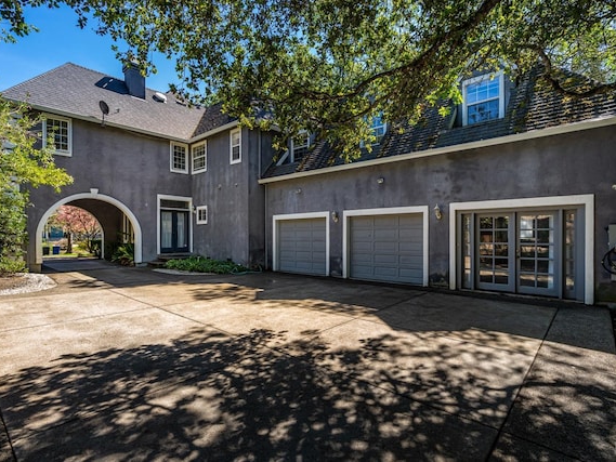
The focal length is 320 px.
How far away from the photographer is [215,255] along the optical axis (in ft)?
47.0

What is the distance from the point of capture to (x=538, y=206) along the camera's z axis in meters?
7.15

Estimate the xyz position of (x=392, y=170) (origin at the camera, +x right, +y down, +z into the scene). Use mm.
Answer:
(2502, -1797, 9491)

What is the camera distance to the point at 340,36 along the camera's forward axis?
5258 mm

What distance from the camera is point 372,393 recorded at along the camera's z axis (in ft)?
9.89

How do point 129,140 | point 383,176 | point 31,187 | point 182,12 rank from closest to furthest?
point 182,12 → point 383,176 → point 31,187 → point 129,140

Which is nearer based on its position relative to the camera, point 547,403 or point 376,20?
point 547,403

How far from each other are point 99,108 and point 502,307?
15.7 m

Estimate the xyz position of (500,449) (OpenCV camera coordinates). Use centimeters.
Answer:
(135, 153, 225)

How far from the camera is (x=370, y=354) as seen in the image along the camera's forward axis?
3.94 metres

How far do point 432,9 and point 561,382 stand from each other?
503 cm

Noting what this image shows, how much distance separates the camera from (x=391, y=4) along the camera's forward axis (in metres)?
5.31

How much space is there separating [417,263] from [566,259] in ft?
10.8

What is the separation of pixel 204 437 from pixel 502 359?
3.36m

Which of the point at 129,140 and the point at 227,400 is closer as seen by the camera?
the point at 227,400

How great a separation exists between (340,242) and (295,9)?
274 inches

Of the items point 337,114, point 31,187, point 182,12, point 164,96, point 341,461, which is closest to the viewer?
point 341,461

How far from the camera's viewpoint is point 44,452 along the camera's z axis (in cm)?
217

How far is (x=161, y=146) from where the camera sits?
48.7 ft

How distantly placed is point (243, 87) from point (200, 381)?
4.53 metres

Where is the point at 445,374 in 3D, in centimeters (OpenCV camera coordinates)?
(145, 152, 338)

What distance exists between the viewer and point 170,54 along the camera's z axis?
5.38 m

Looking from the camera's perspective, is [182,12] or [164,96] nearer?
[182,12]
